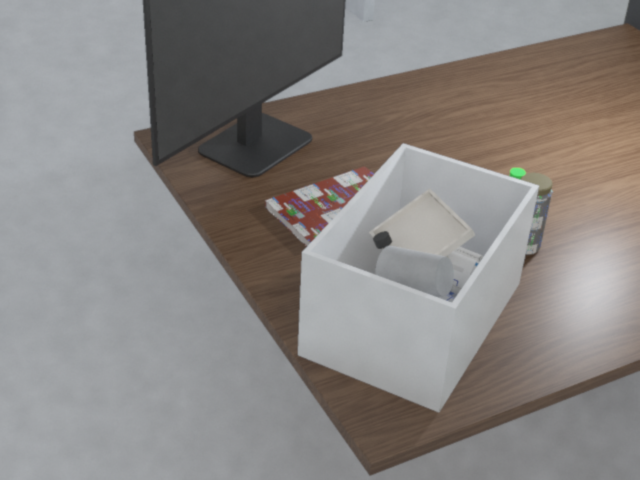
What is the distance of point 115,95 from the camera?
3.996 m

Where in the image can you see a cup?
[416,270]

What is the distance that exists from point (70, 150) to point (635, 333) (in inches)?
92.79

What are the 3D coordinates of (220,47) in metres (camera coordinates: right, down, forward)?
(-0.195, -0.377, 2.061)

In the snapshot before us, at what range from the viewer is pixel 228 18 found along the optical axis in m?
2.045

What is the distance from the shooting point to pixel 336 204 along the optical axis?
2.113m

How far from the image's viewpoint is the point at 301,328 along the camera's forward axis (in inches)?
68.70

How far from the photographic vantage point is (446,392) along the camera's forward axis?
1.693 m

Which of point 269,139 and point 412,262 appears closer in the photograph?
point 412,262

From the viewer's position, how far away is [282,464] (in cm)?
258.8

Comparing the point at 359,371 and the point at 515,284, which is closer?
the point at 359,371

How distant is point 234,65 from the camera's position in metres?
2.121

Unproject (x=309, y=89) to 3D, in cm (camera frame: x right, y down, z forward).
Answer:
(-4.1, -58.5, 409.7)

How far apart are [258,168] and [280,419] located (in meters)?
0.783

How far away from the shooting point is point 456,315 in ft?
5.182

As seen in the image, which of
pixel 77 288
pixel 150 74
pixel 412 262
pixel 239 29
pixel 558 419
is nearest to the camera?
pixel 412 262

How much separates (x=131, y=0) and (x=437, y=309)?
3.460m

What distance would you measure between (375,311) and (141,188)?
2.008 meters
